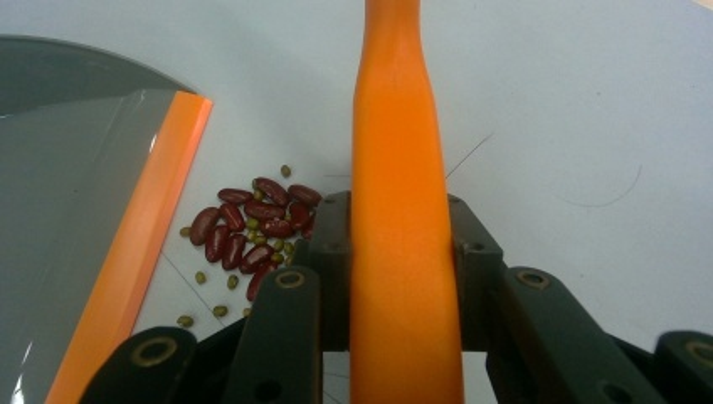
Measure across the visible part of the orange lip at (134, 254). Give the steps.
Actual span ≈ 1.8 cm
Opposite edges: (112, 245), (155, 263)
Span in the image = √((155 - 112)² + (263 - 245)²) = 47 px
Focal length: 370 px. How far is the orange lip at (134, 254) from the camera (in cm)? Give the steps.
Distance = focal length · actual span / span in the image = 370 · 1.8 / 47 = 14.2 cm
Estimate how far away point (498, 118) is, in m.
0.176
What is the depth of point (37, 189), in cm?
15.8
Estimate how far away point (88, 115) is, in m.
0.174
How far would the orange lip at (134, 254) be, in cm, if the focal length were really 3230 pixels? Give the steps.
Distance = focal length · actual span / span in the image = 3230 · 1.8 / 47 = 123.7 cm
